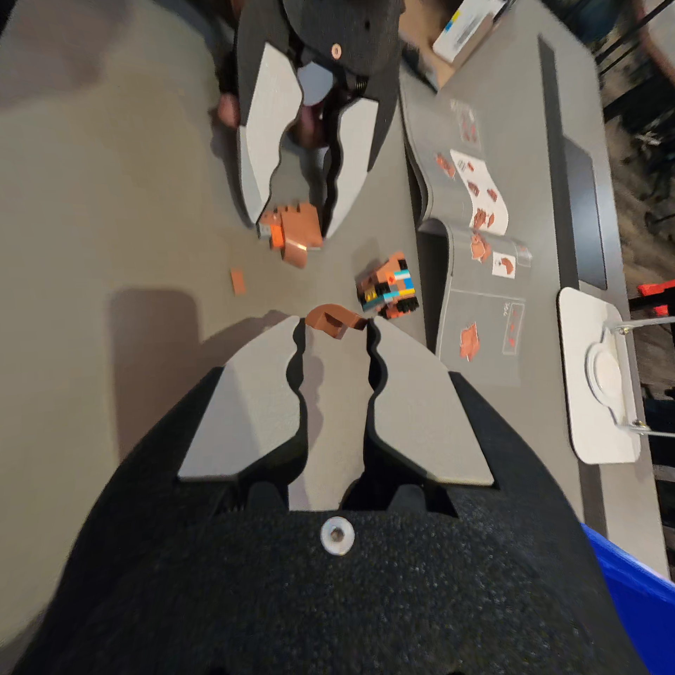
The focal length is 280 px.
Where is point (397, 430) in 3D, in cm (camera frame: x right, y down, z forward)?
(1.6, 2.4, 7.4)

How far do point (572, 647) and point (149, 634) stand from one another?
0.192ft

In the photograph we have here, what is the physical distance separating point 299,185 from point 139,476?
240 millimetres

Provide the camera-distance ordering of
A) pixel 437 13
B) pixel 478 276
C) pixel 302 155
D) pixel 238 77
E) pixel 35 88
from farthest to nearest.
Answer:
pixel 437 13
pixel 478 276
pixel 302 155
pixel 35 88
pixel 238 77

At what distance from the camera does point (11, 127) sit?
0.540 feet

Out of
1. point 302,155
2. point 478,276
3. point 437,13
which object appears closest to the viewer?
point 302,155

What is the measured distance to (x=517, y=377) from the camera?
1.038 feet

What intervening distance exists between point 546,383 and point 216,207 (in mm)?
393

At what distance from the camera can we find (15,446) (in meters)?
0.144

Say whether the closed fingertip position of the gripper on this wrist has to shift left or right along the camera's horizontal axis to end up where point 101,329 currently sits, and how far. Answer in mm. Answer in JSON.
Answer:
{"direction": "left", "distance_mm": 139}

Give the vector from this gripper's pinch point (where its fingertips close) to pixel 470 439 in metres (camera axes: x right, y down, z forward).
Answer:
(0.034, 0.034, -0.072)

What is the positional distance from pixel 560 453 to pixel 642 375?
2857 millimetres

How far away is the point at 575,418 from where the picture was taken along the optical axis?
0.345 m

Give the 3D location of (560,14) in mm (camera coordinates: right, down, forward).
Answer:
(1217, -1766, 1547)

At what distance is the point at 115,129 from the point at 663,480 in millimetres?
2443

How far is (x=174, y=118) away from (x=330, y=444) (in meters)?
0.265

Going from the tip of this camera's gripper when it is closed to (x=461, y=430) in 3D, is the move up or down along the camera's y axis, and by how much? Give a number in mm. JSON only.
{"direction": "down", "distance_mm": 33}

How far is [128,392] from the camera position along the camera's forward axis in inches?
6.59

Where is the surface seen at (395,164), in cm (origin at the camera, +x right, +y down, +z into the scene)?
(6.0, -17.8, 29.2)

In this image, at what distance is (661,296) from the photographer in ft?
4.547

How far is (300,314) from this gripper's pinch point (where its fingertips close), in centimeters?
8.3

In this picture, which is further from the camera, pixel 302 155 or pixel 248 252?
pixel 302 155

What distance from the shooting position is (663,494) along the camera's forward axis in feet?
4.590

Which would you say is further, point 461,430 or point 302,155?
point 302,155

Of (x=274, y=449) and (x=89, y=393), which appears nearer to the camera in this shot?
(x=274, y=449)

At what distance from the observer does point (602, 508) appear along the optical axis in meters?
0.344

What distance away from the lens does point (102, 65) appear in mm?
191
